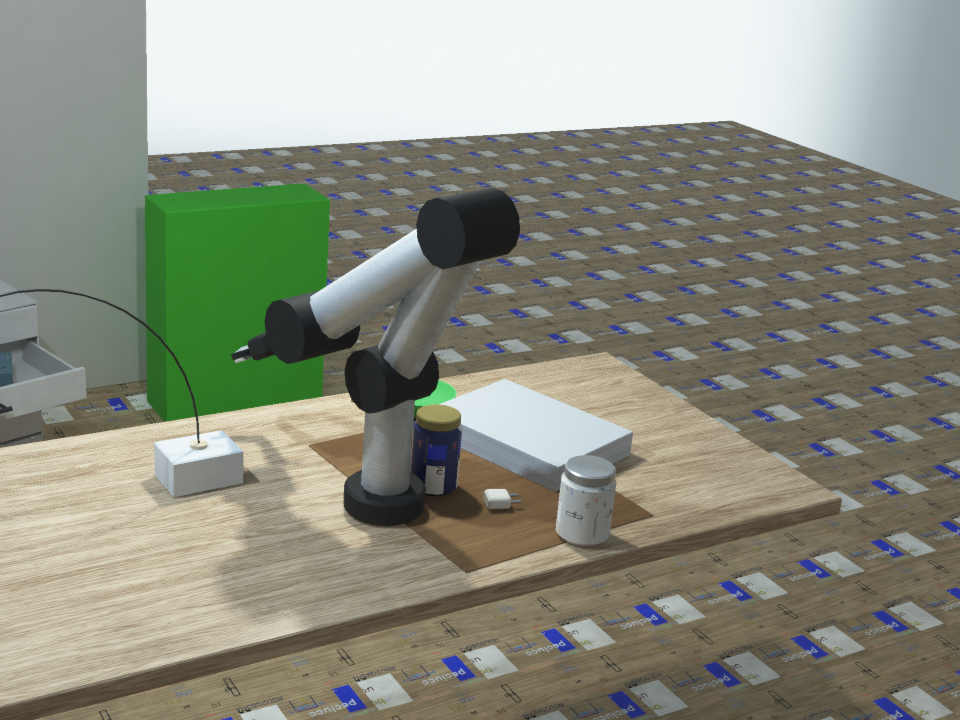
Tell me the distance between the camera and the surface at <457, 213>.
a: 1.59 m b: 2.50 m
a
camera to the surface at <437, 702> distance pls
a: 5.36 m b: 2.73 m
b
how far away is the box at <534, 432> from the camera in this shot
a: 2.05 m b: 1.00 m
a
Depth to the jar at <586, 500>, please.
a: 1.80 m b: 0.89 m
a
ok so the plug at <499, 499> and the surface at <538, 351>, which one is further away from the camera in this shot
a: the surface at <538, 351> b: the plug at <499, 499>
a
